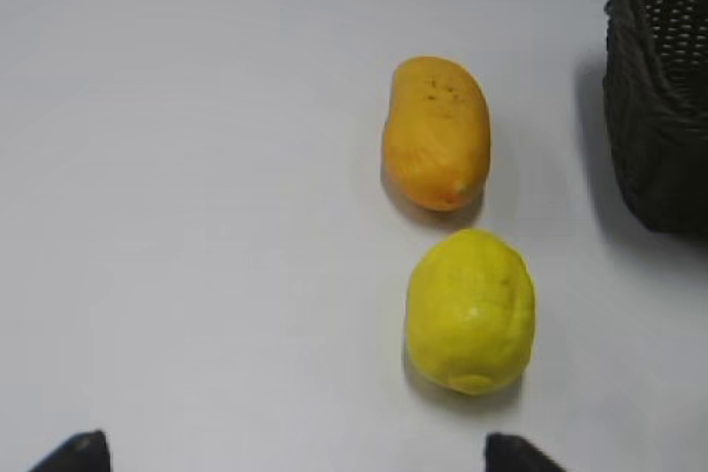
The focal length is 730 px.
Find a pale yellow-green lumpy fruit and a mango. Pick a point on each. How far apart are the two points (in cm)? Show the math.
Pale yellow-green lumpy fruit: pixel (470, 314), depth ≈ 34.8 cm
Mango: pixel (438, 130), depth ≈ 43.4 cm
Offset across the image ≈ 10.7 cm
Depth offset = 43.4 - 34.8 = 8.6 cm
Distance = √(offset across the image² + depth offset²) = √(10.7² + 8.6²) = 13.7 cm
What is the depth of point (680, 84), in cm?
48.4
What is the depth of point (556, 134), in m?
0.506
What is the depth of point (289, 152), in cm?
50.5
